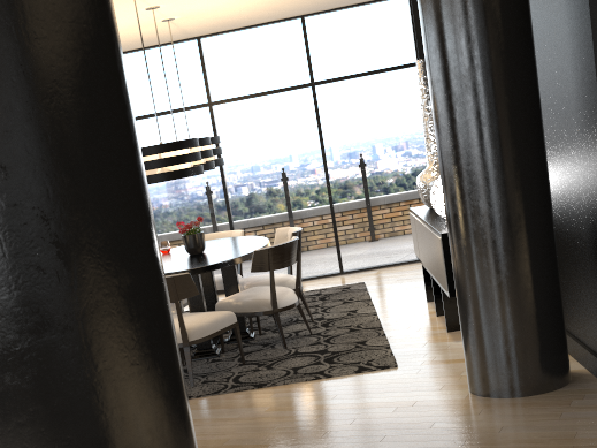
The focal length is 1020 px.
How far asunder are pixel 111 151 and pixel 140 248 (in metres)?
0.22

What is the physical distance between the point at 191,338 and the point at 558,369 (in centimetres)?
255

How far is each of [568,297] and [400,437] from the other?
1.62 m

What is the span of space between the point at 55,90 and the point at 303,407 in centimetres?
421

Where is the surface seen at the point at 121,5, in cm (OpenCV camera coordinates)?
(-134, -163, 781)

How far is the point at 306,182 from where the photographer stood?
11116 millimetres

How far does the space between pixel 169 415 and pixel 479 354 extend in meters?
3.62

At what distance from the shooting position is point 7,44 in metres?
1.99

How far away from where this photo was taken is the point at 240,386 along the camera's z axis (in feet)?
22.0

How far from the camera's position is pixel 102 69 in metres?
2.16

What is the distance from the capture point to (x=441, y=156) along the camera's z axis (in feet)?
18.4

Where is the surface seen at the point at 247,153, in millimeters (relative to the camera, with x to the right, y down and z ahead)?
(-551, -744, 11110)

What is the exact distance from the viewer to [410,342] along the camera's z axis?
7.29m

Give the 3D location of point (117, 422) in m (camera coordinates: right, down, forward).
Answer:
(-0.38, 0.42, 2.10)

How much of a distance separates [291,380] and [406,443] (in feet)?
5.71

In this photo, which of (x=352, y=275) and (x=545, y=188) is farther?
(x=352, y=275)

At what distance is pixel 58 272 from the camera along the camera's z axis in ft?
6.67

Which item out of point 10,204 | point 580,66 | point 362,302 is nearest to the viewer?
point 10,204

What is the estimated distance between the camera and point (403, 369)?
258 inches

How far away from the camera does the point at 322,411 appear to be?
5.84m

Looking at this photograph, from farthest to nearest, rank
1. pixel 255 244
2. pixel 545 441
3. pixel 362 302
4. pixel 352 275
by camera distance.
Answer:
pixel 352 275
pixel 362 302
pixel 255 244
pixel 545 441

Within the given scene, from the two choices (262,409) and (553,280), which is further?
(262,409)

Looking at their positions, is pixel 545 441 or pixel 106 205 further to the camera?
pixel 545 441
